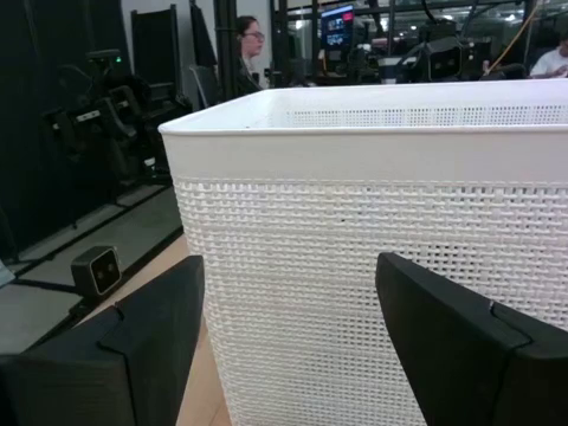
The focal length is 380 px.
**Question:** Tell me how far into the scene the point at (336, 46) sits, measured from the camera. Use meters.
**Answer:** 3.061 meters

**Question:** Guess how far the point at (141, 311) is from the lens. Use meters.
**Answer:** 0.070 meters

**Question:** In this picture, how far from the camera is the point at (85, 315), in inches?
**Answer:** 16.3 inches

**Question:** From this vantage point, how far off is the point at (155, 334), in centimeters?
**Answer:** 6.6 centimeters

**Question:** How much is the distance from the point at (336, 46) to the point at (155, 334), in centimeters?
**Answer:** 330.7 centimeters

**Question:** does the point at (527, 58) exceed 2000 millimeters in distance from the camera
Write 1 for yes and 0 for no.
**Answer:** 1

